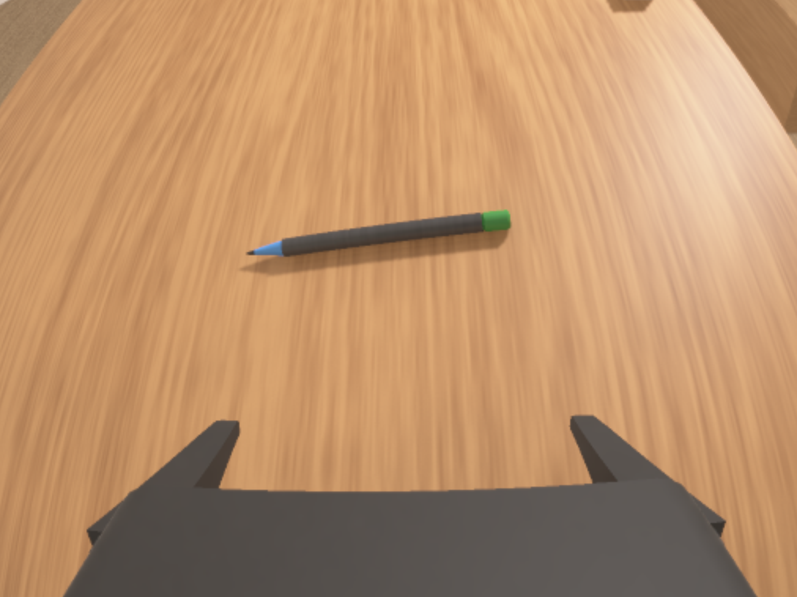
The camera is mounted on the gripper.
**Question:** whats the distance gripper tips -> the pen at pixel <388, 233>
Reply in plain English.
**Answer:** That's about 10.5 cm.

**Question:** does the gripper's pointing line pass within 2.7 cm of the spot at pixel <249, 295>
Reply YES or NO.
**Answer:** NO.

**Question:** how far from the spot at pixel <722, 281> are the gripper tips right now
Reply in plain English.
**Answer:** I'd put it at 14.0 cm.

